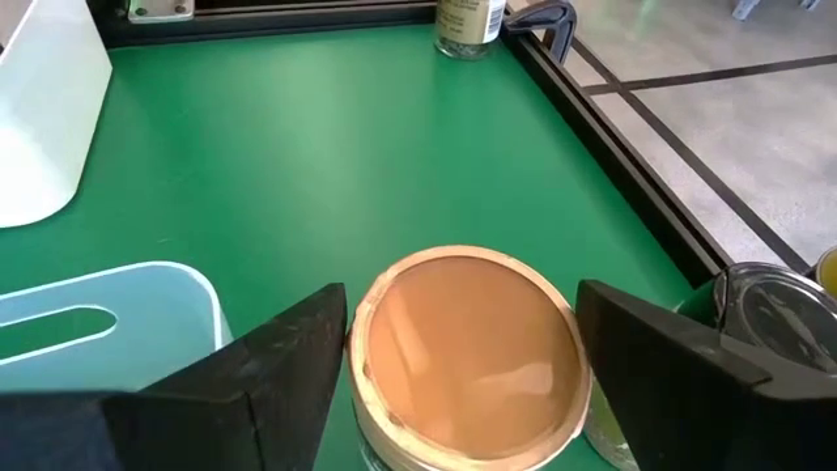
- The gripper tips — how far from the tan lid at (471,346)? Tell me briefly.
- 1.1cm away.
